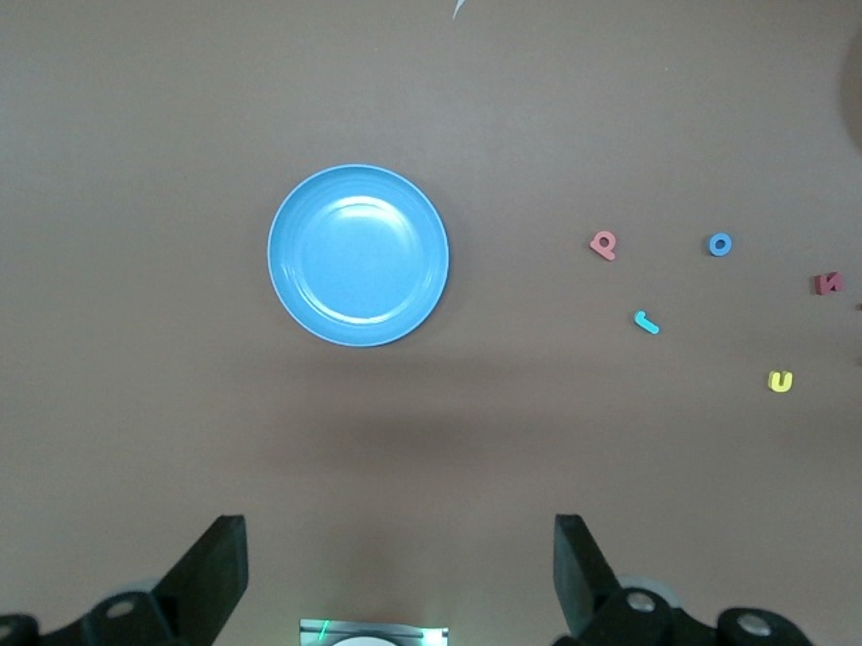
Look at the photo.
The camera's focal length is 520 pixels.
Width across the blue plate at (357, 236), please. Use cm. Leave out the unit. 19.6
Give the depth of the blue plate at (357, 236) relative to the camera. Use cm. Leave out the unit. 58.4
